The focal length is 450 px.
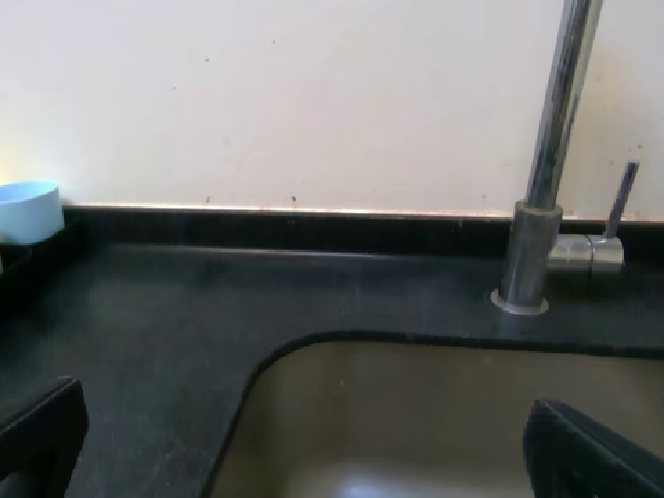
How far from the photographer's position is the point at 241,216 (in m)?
0.529

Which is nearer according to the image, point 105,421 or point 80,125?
point 105,421

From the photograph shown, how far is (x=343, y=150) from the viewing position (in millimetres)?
498

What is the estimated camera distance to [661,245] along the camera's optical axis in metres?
0.493

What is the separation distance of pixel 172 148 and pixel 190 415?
1.070 ft

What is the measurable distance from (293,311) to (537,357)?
0.213 metres

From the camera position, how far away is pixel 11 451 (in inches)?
2.75

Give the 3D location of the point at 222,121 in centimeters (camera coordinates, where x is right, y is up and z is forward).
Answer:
(-12.3, 14.3, 49.9)

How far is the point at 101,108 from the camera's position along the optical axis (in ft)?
1.668

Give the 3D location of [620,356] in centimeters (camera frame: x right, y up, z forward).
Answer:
(23.4, -8.7, 38.0)

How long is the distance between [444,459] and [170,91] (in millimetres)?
473

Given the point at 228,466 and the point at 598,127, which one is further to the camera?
the point at 598,127

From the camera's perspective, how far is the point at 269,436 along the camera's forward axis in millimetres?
356

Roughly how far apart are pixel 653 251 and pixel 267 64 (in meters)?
0.451

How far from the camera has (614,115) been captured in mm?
461

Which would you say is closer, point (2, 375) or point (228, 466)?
point (228, 466)

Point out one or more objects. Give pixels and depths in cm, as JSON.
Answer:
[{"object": "steel sink", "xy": [419, 414], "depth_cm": 41.6}, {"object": "tap", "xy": [551, 165], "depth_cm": 38.4}]

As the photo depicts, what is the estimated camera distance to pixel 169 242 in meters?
0.554
